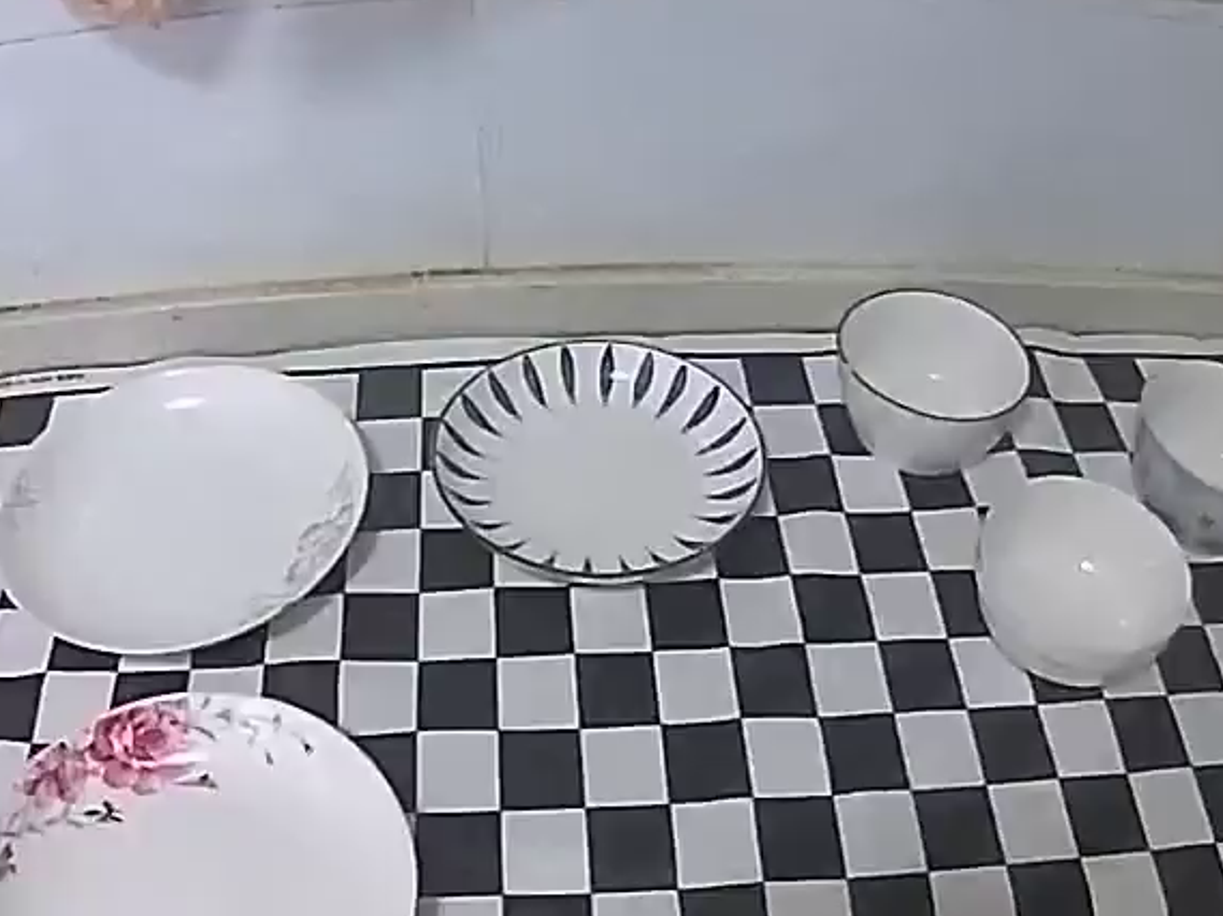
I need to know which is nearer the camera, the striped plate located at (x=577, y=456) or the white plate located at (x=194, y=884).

Depth-wise, of the striped plate located at (x=577, y=456) and the white plate located at (x=194, y=884), the nearer is the white plate.

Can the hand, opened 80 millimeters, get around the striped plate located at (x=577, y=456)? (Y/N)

N

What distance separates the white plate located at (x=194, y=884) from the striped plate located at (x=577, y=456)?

The straight-line distance between the white plate located at (x=194, y=884) and the striped plate located at (x=577, y=456) is 32.5 centimeters.

